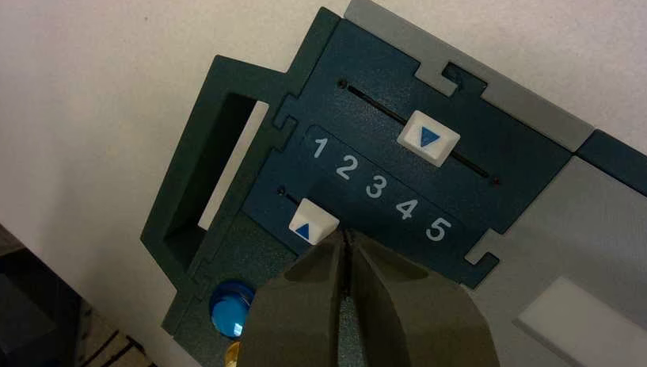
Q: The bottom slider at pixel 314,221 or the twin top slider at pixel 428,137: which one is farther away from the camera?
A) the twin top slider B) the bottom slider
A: B
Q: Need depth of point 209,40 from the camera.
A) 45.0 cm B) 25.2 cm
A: B
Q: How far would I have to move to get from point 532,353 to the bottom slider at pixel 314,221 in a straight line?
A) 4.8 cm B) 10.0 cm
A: B
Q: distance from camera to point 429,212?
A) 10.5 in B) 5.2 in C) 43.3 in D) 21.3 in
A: B
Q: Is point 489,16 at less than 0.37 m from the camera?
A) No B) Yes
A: B
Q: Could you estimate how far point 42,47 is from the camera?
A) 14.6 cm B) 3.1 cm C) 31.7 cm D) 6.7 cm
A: C
